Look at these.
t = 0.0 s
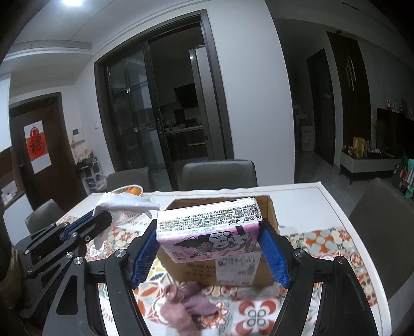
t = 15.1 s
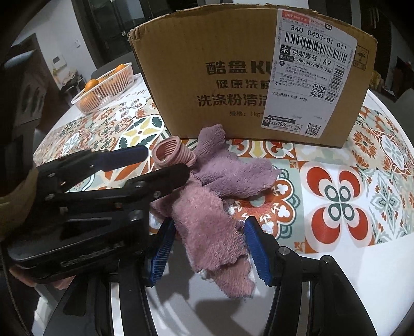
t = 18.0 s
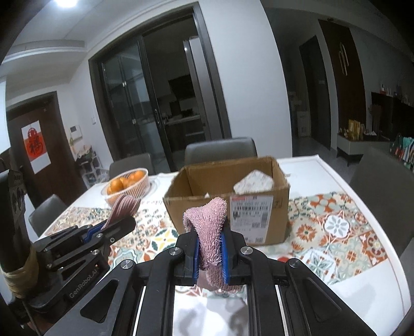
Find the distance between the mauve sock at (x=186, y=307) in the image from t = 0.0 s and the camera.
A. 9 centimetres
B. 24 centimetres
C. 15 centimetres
B
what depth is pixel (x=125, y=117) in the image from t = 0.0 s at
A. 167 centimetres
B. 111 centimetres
A
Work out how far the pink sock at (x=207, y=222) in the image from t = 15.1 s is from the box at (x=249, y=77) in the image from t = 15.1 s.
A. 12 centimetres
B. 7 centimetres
A
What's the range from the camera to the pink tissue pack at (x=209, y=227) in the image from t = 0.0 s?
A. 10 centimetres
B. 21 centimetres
A
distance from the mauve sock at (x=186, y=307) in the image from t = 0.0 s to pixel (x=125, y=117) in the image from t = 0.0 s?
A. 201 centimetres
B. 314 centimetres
A
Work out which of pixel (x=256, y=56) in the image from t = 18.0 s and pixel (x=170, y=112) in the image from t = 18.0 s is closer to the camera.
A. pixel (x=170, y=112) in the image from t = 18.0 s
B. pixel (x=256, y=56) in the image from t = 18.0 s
B
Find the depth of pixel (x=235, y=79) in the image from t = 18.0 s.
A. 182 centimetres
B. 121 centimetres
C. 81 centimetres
B
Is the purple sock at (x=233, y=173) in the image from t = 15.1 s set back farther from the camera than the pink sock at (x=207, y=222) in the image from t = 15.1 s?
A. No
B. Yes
B
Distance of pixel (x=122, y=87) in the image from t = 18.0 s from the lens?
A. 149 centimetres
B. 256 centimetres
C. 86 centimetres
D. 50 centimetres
A
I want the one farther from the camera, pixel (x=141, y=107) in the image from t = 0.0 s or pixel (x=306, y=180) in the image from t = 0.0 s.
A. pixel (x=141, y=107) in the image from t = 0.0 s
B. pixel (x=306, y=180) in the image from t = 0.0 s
B
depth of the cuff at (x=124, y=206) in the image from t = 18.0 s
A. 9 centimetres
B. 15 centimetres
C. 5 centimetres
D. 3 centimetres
B
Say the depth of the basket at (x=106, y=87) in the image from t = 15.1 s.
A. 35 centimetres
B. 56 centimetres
A
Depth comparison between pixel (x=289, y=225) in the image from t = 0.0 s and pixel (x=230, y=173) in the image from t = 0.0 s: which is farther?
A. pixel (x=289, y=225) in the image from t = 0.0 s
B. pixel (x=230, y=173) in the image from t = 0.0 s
B
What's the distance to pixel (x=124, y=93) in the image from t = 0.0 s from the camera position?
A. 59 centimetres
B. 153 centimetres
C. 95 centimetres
B
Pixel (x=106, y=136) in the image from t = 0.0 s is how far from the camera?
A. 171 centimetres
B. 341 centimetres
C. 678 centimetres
A
